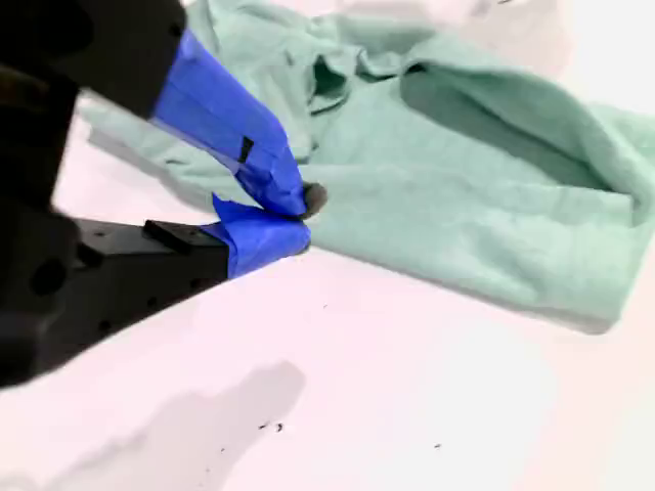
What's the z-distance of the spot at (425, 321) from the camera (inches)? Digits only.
7.8
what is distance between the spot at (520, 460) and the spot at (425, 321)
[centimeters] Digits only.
6.6
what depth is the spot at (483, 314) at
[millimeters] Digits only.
198
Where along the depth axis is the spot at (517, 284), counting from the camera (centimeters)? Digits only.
19.8
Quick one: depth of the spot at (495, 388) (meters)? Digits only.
0.183
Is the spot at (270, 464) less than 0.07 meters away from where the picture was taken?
No
